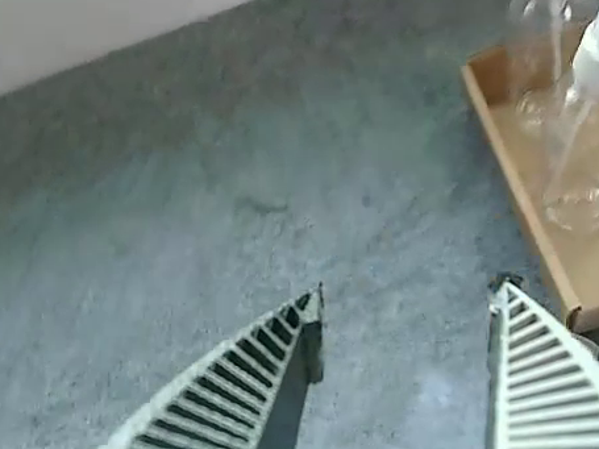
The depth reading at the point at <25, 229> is four hundred twenty-nine millimetres.
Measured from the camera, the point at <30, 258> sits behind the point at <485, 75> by eighty-eight millimetres.
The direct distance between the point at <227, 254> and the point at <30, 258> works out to one hundred forty-six millimetres.
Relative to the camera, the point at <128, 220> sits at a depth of four hundred two millimetres.
